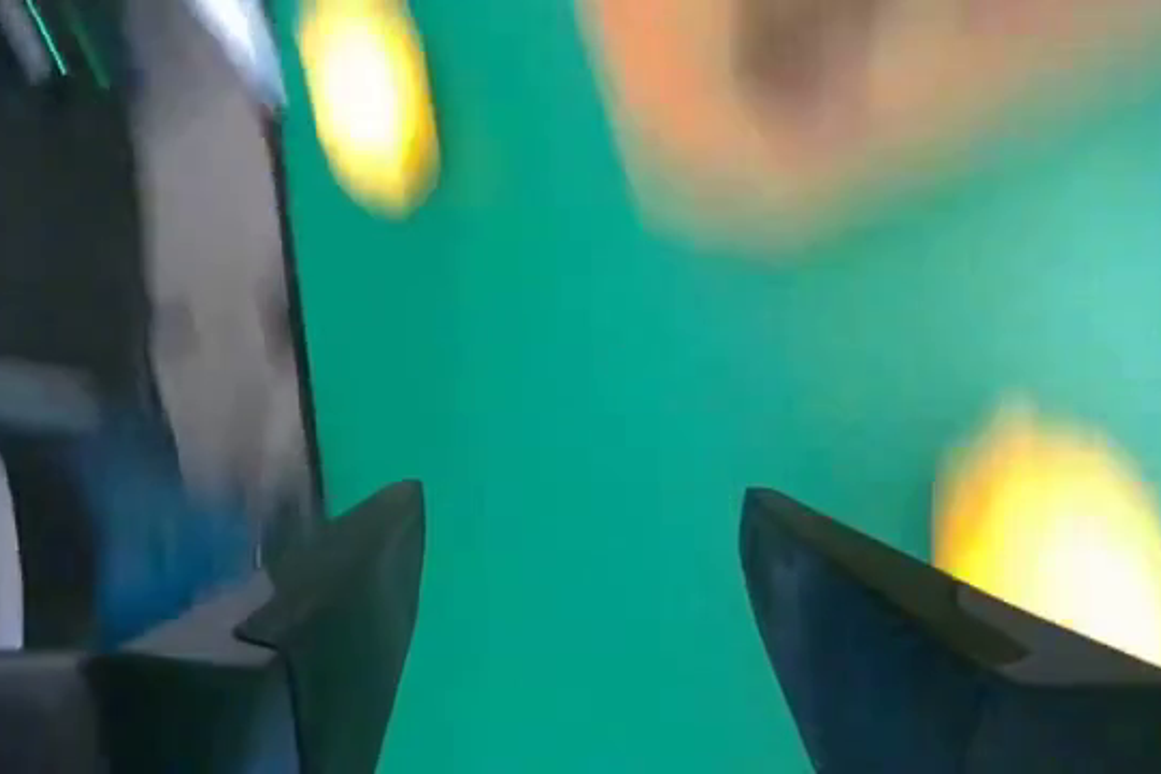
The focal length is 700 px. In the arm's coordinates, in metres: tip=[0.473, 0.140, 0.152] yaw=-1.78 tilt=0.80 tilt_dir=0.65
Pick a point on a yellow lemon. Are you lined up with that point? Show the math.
Yellow lemon: pixel (1050, 534)
Going straight down, the gripper lands at: (834, 497)
Error right in the image ~ 0.056 m
Error up in the image ~ -0.008 m
Image right, in the arm's axes = (cos(yaw), sin(yaw)) = (cos(-1.78), sin(-1.78)) = (-0.208, -0.978)
Image up, in the arm's axes = (-sin(yaw), cos(yaw)) = (0.978, -0.208)
Move = error right * image right + error up * image up = 0.056 * (-0.208, -0.978) + (-0.008) * (0.978, -0.208) = (-0.019, -0.053) m
Goal = tip + move = (0.473, 0.140) + (-0.019, -0.053) = (0.454, 0.087) m
Distance to move = sqrt((-0.019)**2 + (-0.053)**2) = 0.056 m
Lined up (within 0.02 m)? 0.056 >= 0.02, so no
